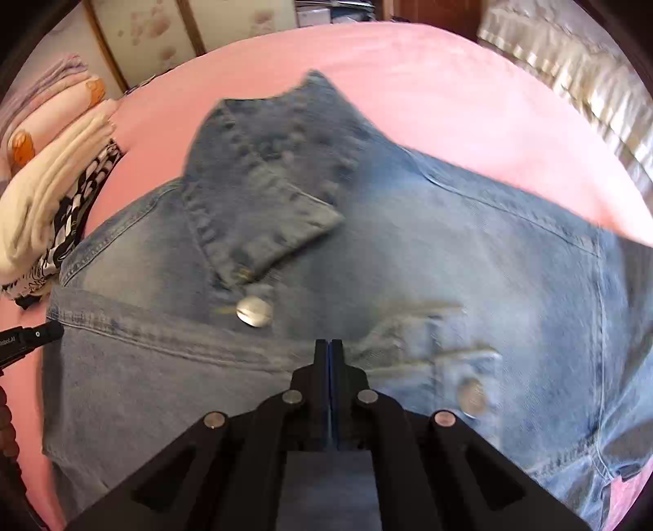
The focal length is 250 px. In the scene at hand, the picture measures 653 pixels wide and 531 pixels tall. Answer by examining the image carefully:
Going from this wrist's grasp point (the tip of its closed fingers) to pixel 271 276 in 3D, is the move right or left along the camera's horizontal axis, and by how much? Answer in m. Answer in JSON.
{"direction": "left", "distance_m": 0.035}

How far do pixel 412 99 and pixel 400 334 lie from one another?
255 mm

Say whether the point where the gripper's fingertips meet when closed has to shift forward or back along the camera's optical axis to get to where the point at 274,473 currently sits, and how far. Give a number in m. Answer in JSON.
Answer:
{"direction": "back", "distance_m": 0.082}

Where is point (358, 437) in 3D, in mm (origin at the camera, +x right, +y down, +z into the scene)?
(9, 47, 65)

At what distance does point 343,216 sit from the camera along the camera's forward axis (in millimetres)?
155

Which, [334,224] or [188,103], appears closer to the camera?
[334,224]

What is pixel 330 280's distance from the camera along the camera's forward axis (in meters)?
0.143

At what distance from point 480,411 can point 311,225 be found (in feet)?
0.473

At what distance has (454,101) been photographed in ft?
0.691

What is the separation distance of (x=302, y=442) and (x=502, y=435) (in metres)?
0.115

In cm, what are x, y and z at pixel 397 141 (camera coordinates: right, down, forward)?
(5.8, -11.7, 18.1)

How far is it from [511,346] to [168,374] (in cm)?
20.4

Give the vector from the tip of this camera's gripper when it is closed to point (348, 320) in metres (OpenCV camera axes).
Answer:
(0.010, -0.016, 0.002)

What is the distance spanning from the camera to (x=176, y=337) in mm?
131

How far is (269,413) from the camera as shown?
0.223ft

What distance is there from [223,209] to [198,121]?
0.226 metres

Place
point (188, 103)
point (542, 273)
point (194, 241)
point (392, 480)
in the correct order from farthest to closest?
point (188, 103), point (194, 241), point (542, 273), point (392, 480)

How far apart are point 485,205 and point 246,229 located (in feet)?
0.541

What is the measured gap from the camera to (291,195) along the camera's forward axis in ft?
0.516

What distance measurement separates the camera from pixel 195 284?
0.484 feet

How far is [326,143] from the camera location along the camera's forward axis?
16.0 centimetres

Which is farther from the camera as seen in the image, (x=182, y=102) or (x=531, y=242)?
(x=182, y=102)

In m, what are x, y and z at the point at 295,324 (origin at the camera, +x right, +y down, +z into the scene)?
(-0.018, 0.024, 0.136)

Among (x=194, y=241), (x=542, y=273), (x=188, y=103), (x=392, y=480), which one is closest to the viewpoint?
(x=392, y=480)

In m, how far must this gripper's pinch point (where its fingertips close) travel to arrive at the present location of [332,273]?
0.044

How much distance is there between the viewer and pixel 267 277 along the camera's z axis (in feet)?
0.487

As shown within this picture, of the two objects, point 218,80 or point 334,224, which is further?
point 218,80
